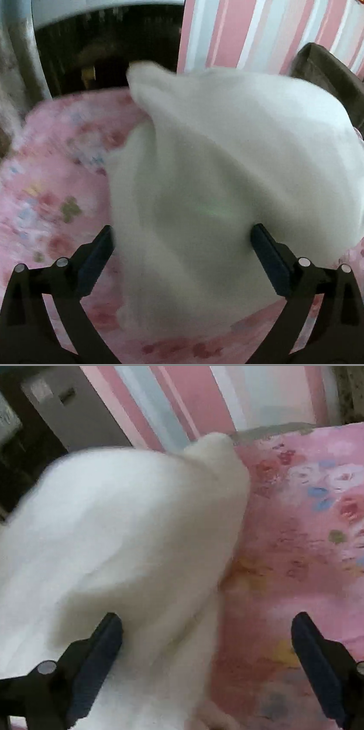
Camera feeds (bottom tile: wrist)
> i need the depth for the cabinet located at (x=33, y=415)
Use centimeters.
It's roughly 44.6 centimeters from the lens.
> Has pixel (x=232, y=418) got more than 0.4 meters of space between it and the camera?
yes
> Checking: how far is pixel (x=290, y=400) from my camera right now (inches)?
Roughly 24.4 inches from the viewpoint.
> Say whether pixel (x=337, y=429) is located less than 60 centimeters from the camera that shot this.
yes
